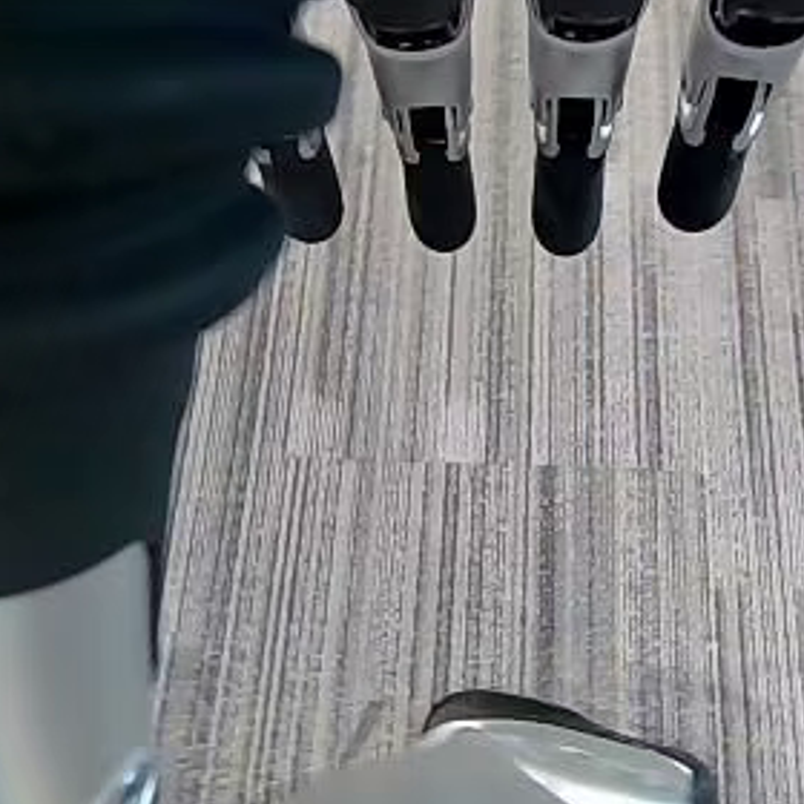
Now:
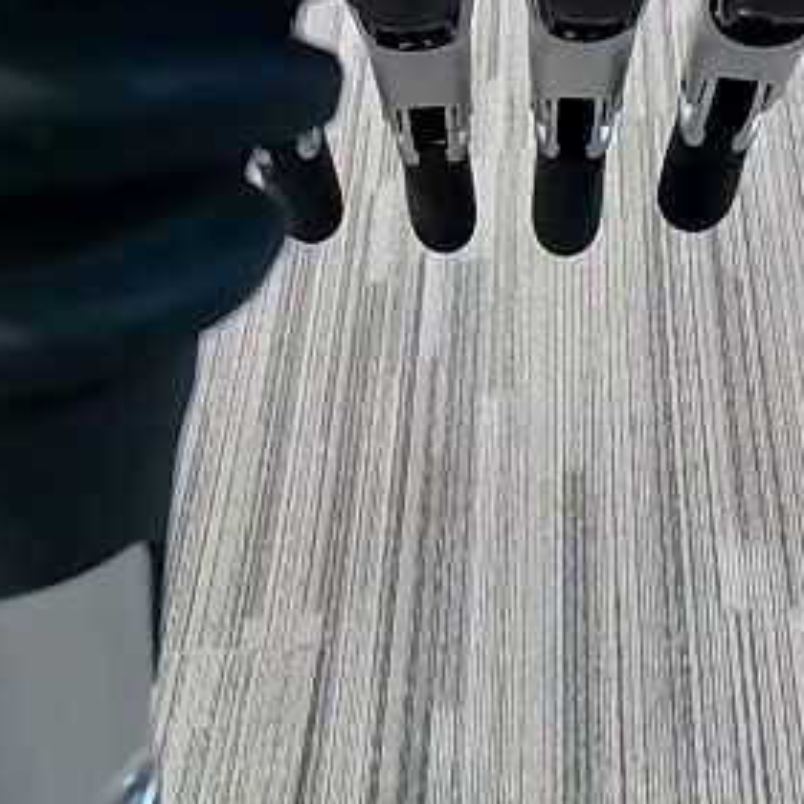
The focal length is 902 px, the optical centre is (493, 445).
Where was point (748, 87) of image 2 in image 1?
on the gripper
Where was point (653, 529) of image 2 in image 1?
[227, 370]
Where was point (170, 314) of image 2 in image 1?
on the gripper
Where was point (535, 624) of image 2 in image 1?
hidden
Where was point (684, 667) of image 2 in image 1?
[232, 500]
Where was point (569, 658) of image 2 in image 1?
hidden
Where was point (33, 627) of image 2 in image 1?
on the gripper
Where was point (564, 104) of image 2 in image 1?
on the gripper
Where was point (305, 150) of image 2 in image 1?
on the gripper
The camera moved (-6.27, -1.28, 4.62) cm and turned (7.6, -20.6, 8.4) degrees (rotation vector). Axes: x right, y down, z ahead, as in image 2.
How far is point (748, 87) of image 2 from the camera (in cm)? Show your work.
In image 1: it moves with the camera, so can't triangulate
Depth by eye: about 13.8 cm
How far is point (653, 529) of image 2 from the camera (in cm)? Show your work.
In image 1: (227, 370)
Lens distortion: small
Corrected for the turn = (227, 370) rotated by (-7.6, 20.6, -8.4) degrees = (559, 506)
Disparity in x = 559 - 653 = -94 px
Pixels from centre = 559 - 493 = 66 px
Depth = (focal length * move right - pixels from centre * move ahead) / disparity = (902 * (-6.27) - 66 * 4.62) / (-94) = (-5655.54 - 304.92) / (-94) = -5960.46 / (-94) = 63.4 cm
